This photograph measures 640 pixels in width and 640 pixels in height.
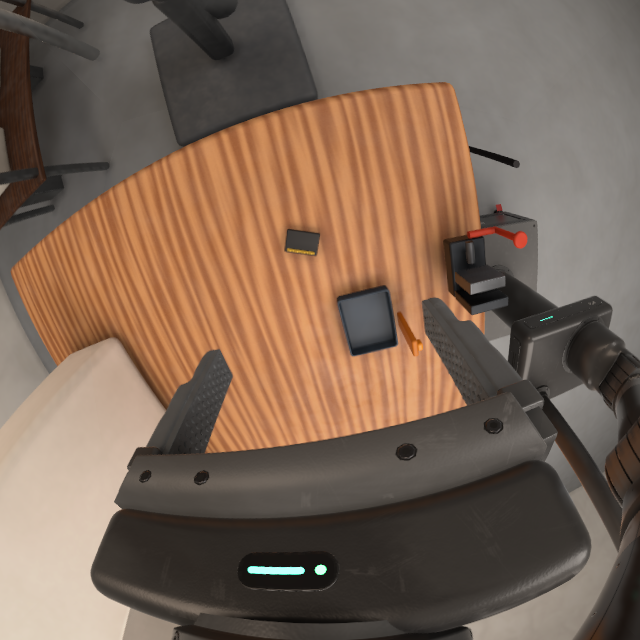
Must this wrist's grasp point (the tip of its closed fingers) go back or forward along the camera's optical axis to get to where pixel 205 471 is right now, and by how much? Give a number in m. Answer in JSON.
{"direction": "back", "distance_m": 0.090}

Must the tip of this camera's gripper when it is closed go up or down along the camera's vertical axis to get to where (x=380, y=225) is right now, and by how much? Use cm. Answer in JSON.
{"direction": "up", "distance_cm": 14.9}

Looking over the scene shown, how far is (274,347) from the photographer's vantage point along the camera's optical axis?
500 millimetres

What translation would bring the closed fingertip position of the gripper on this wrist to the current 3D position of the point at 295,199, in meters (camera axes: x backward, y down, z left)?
(-0.235, -0.181, 0.035)

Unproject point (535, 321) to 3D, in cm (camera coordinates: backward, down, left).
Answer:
(-56.6, 0.4, -51.3)

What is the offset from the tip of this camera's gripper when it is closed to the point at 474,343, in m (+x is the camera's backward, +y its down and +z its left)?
(0.054, -0.002, -0.058)

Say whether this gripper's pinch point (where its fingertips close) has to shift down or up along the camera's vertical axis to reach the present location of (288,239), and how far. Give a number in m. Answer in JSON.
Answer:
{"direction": "up", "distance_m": 0.126}

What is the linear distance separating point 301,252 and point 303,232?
29 millimetres

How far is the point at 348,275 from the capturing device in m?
0.44

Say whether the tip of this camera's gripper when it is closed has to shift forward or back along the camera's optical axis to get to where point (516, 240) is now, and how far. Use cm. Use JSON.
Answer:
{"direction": "forward", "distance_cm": 13.4}

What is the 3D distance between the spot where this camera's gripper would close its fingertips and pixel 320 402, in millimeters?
431

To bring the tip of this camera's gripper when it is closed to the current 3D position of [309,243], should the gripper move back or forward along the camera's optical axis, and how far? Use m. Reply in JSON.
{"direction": "forward", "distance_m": 0.255}

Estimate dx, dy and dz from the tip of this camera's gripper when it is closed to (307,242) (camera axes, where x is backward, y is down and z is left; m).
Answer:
(-0.254, -0.122, 0.018)

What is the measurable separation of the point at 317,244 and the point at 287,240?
1.71 inches

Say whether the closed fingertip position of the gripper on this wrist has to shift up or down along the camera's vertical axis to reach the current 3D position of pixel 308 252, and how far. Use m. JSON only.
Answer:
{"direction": "up", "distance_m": 0.108}

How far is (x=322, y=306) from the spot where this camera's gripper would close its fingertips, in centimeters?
31.3

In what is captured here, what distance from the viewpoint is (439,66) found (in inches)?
34.02

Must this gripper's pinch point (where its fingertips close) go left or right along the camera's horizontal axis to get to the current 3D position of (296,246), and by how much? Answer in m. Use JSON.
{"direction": "left", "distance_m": 0.034}

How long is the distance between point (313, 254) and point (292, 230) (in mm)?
46

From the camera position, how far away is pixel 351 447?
62 millimetres
